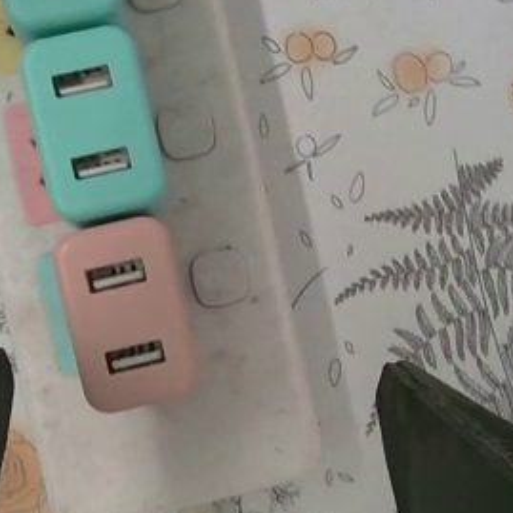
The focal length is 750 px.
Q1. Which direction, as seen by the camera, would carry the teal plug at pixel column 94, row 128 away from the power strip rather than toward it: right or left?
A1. left

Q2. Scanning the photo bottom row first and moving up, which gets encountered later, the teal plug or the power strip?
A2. the teal plug

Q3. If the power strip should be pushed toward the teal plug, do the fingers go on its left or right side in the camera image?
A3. right

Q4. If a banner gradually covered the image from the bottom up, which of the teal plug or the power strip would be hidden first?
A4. the power strip

